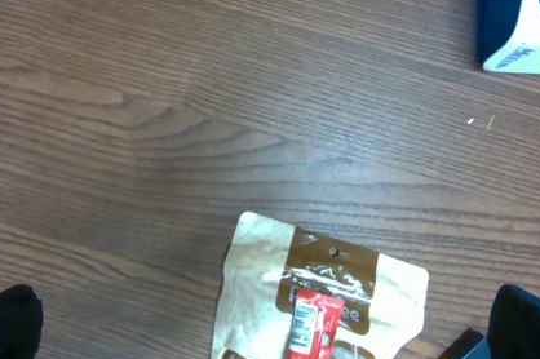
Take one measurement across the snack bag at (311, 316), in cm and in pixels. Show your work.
Real size ≈ 15.3 cm
Edges: (219, 301), (418, 334)
Apparent size = √((418 − 219)² + (334 − 301)²) = 202 px
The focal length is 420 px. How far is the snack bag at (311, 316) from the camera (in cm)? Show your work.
Distance from the camera = focal length × real size ÷ apparent size = 420 × 15.3 ÷ 202 = 31.8 cm
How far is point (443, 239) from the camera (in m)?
0.333
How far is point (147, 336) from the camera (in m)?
0.325
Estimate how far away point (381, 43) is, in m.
0.338
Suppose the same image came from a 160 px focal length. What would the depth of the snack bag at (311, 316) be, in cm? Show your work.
Distance from the camera = focal length × real size ÷ apparent size = 160 × 15.3 ÷ 202 = 12.1 cm
